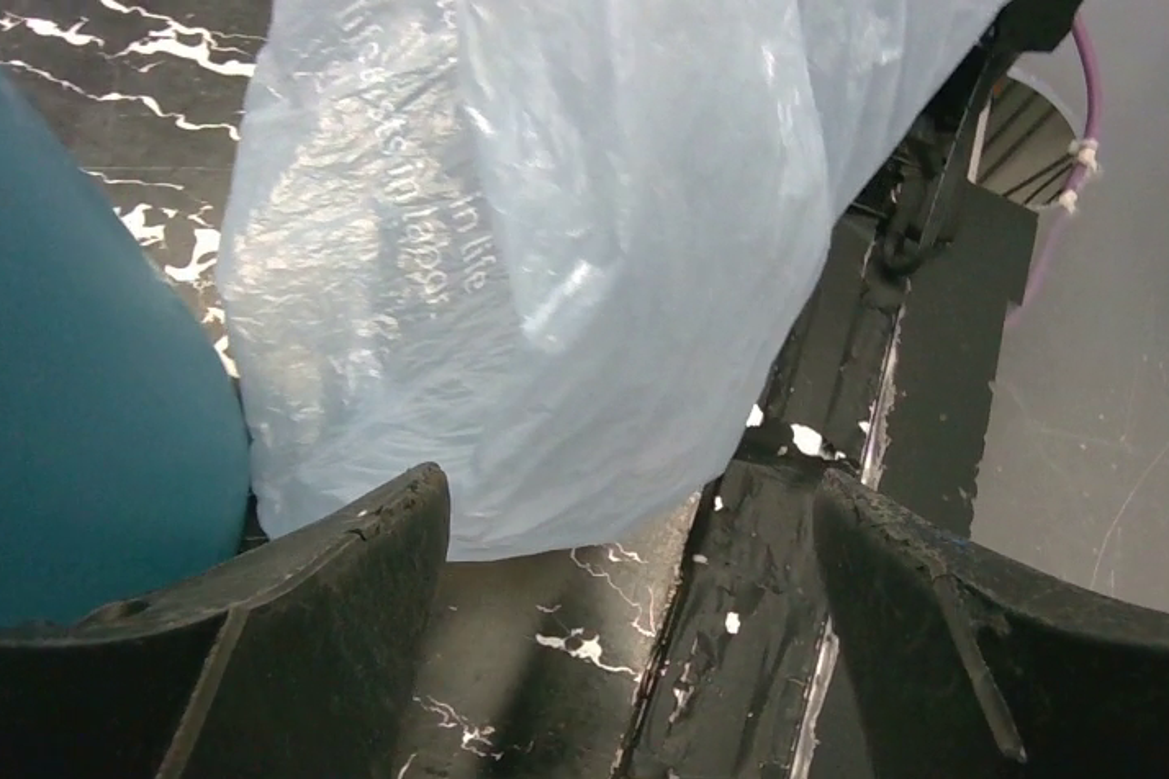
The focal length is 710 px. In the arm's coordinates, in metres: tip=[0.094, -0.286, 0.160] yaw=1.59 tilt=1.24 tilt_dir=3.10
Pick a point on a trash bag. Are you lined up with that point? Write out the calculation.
Trash bag: at (549, 180)
Where the gripper would land, going straight down: (609, 513)
Offset right in the picture ≈ -0.020 m
Offset up in the picture ≈ 0.049 m
Picture right, in the arm's axes = (cos(yaw), sin(yaw)) = (cos(1.59), sin(1.59)) = (-0.019, 1.000)
Picture up, in the arm's axes = (-sin(yaw), cos(yaw)) = (-1.000, -0.019)
Move = offset right × picture right + offset up × picture up = -0.020 × (-0.019, 1.000) + 0.049 × (-1.000, -0.019) = (-0.049, -0.021) m
New position = tip + move = (0.094, -0.286) + (-0.049, -0.021) = (0.045, -0.307) m
Length of the move = √((-0.049)² + (-0.021)²) = 0.053 m
Lined up (within 0.02 m)? 0.053 ≥ 0.02, so no
